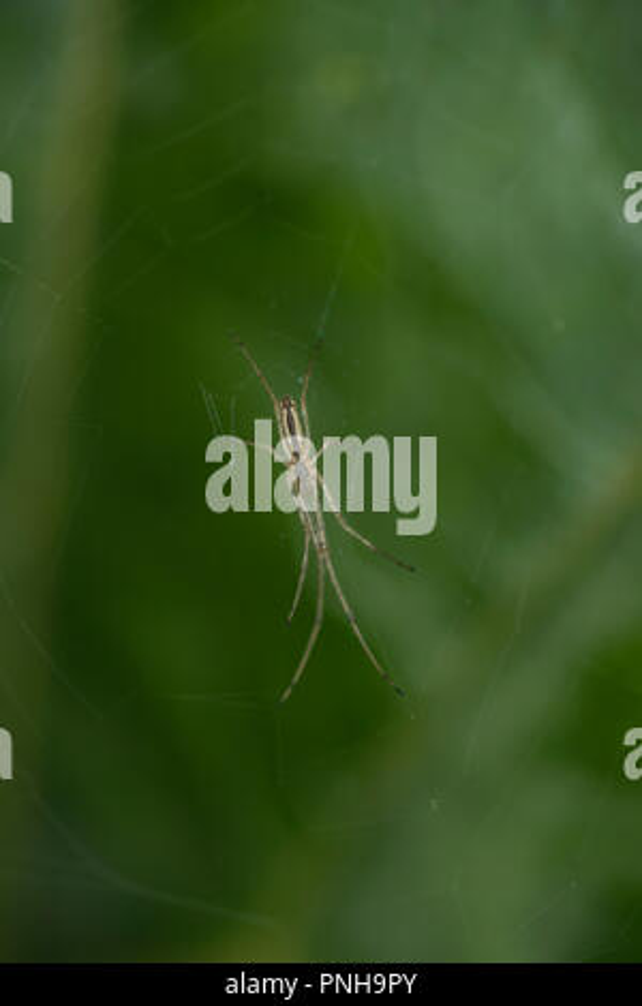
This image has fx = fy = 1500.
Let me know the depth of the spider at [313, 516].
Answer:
In this image, the depth of the spider at [313, 516] is roughly 120 millimetres.
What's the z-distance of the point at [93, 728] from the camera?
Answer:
The estimated depth of the point at [93, 728] from the camera is 116 millimetres.
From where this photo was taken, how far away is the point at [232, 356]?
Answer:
Relative to the camera, the point at [232, 356] sits at a depth of 115 millimetres.
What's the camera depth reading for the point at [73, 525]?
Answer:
Along the camera's viewing axis, the point at [73, 525] is 116 millimetres out.
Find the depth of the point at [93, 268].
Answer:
Along the camera's viewing axis, the point at [93, 268] is 115 millimetres out.
